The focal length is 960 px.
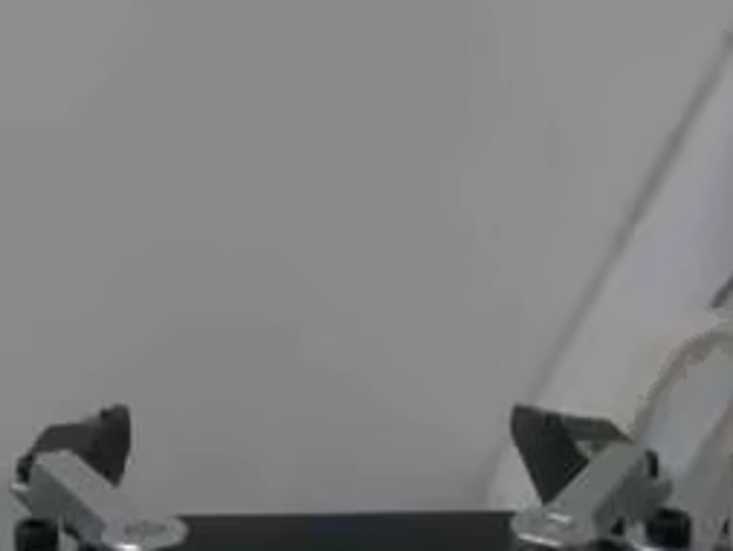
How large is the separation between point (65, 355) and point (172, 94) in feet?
0.642

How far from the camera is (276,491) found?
2.199ft

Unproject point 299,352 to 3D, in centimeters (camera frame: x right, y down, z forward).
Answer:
(-4.7, 5.1, 65.2)

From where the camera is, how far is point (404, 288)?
64.4cm

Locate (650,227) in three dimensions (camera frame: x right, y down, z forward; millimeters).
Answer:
(165, -29, 584)

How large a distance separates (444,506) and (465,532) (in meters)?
0.511

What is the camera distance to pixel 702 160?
1.842ft

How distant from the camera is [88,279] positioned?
0.642 meters

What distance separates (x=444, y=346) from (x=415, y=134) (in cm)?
14.2

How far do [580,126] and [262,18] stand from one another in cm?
21.6

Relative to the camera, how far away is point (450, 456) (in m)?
0.666

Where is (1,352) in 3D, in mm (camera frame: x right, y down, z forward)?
(-256, 54, 651)

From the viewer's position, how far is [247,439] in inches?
26.11

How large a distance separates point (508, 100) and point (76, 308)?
321 mm

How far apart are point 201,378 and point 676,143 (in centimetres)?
34.4

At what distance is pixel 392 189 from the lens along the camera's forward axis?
24.86 inches

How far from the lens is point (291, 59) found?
2.018 ft

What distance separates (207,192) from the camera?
631mm
